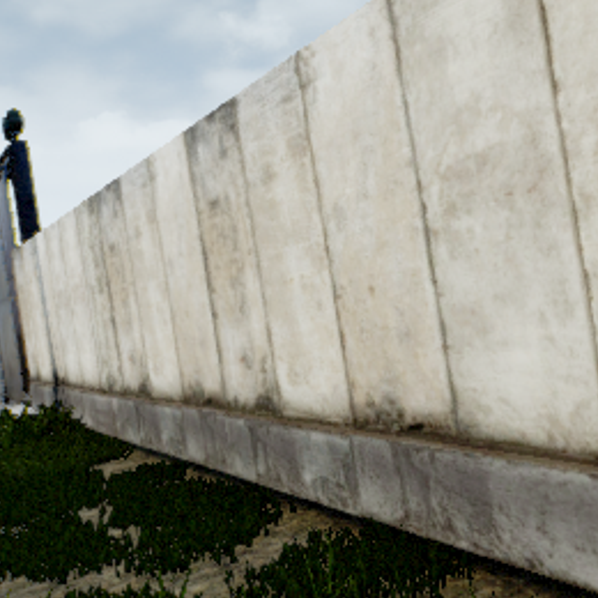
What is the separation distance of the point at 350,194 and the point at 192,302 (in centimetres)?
346

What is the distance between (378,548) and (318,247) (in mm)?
2287

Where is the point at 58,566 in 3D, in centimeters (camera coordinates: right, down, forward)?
(-187, 211, 619)

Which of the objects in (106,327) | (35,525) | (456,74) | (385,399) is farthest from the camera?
(106,327)

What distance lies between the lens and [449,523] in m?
4.81

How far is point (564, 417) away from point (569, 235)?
0.99 meters

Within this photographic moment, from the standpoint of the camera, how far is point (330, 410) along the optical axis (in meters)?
6.03

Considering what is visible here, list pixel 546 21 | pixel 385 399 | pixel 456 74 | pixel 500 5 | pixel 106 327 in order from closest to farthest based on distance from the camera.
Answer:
pixel 546 21 → pixel 500 5 → pixel 456 74 → pixel 385 399 → pixel 106 327

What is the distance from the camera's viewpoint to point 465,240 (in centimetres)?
433

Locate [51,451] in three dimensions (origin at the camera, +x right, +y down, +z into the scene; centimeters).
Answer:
(-356, 221, 1136)

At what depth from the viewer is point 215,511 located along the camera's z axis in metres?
6.94

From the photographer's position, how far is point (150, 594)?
204 inches

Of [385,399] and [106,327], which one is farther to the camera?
[106,327]

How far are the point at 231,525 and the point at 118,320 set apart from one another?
5108 mm

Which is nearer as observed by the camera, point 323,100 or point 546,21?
point 546,21

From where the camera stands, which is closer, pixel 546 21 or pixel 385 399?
pixel 546 21

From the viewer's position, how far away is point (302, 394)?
6397 mm

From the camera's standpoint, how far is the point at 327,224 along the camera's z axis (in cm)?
565

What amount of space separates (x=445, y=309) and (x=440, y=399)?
0.61 meters

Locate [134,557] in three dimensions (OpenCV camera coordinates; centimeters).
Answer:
(-127, 204, 612)

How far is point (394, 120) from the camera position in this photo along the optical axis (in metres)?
4.75

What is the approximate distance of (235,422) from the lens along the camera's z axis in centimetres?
763

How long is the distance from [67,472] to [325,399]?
17.0ft
